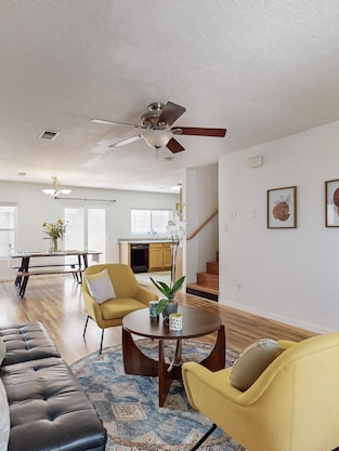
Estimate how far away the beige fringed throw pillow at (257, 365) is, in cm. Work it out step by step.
Opposite edges: (274, 339), (231, 386)
Physical span ≈ 29.2 cm
Span in pixels = √((274 - 231)² + (386 - 339)²) = 64 px
Focal length ≈ 320 px
Depth = focal length · physical span / span in pixels = 320 · 29.2 / 64 = 146.0 cm
